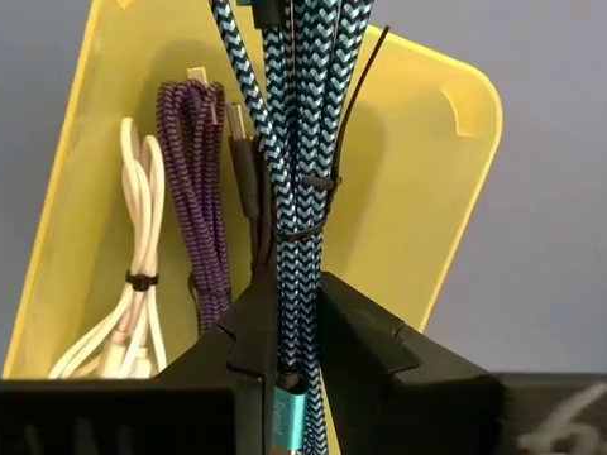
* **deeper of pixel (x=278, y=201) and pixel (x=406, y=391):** pixel (x=278, y=201)
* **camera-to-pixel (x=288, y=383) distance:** 9cm
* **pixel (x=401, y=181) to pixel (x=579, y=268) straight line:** 12cm
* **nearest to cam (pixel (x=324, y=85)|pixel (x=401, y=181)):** pixel (x=324, y=85)
